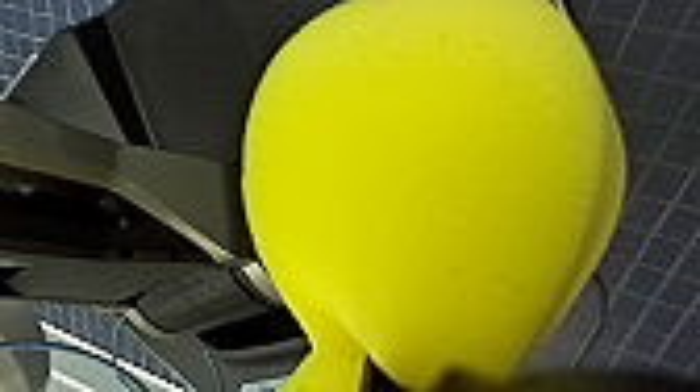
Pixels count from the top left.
[INFO] depth of the point at (652,289): 0.575 metres.
[INFO] camera-to-point at (222,143) distance: 0.388 metres.
[INFO] 3D dist the point at (239,85) to the point at (222,143): 0.065 metres.
[INFO] depth diff the point at (660,306) - the point at (197,72): 0.196 metres.
[INFO] depth order the point at (681,72) vs the point at (239,85) - farther: The point at (681,72).
[INFO] the point at (672,214) depth value: 0.531 metres.
